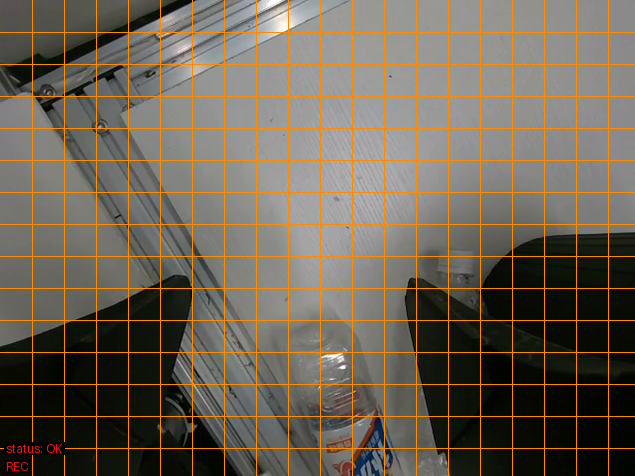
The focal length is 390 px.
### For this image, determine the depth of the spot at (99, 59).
335 mm

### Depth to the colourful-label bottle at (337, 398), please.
317 mm

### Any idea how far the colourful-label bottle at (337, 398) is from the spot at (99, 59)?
353 mm

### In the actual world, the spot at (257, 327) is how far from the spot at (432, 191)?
211 mm

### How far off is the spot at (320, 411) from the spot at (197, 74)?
304 mm

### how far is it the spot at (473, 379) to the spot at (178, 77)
344 mm

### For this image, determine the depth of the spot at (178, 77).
340 mm

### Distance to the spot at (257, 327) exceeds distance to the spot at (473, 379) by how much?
274 mm

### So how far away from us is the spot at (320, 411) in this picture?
315 mm

